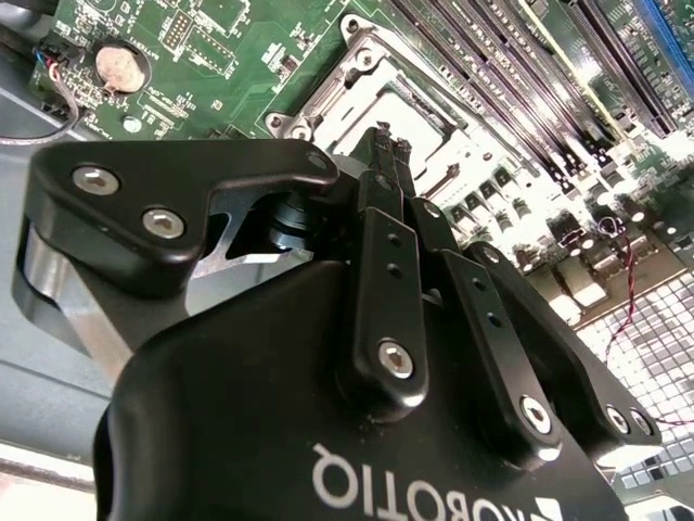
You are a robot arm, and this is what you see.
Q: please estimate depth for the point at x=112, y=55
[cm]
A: 18.0 centimetres
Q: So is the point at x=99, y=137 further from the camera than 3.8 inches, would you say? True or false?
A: true
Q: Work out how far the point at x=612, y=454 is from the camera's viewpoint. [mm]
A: 89 millimetres
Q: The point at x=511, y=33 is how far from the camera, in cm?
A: 17.9 centimetres
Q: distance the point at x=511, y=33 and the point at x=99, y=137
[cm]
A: 19.7 centimetres
